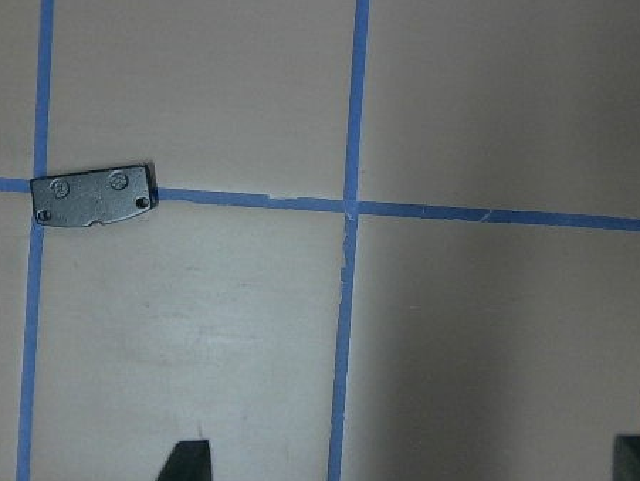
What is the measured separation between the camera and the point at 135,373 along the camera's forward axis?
522mm

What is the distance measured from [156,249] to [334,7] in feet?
0.750

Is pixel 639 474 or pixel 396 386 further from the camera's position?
pixel 396 386

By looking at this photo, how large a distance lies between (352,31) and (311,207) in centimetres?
13.7

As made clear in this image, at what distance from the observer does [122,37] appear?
1.657 feet

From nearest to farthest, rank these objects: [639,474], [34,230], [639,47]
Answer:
[639,474] < [639,47] < [34,230]

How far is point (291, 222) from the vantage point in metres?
0.506

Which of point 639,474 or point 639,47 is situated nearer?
point 639,474

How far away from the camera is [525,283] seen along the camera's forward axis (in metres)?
0.497

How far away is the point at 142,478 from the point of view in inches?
20.74

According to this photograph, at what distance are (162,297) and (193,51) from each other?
7.46 inches

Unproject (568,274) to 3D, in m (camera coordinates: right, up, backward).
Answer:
(0.190, -0.026, -0.495)

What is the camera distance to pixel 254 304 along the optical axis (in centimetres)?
51.2

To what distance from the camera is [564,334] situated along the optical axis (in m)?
0.498

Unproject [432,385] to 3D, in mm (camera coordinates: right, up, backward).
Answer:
(86, -111, -507)

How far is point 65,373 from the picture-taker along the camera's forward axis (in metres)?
0.525

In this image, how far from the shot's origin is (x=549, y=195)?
49.2 centimetres

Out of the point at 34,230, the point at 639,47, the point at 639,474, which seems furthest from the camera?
the point at 34,230

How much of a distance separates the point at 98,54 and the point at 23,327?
8.57 inches

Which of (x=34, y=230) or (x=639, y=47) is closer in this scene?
(x=639, y=47)

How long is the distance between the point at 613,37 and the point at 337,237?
25.9cm

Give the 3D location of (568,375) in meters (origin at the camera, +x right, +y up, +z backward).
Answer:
(0.191, -0.104, -0.500)

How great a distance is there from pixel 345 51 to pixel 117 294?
256 millimetres
